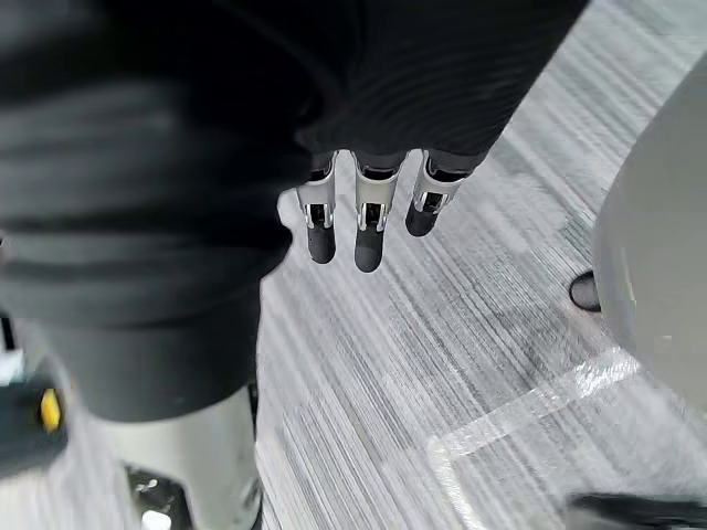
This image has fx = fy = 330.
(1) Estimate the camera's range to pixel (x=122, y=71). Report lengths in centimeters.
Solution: 3.7 cm or so.
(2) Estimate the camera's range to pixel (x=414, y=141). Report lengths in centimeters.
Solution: 8.2 cm or so.
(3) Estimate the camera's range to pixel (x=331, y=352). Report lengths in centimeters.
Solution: 68.9 cm or so.
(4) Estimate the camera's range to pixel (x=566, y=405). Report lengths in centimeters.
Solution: 48.8 cm or so.
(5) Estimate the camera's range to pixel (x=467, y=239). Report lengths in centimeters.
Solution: 57.1 cm or so.
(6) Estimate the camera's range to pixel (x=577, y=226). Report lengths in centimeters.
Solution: 49.7 cm or so.
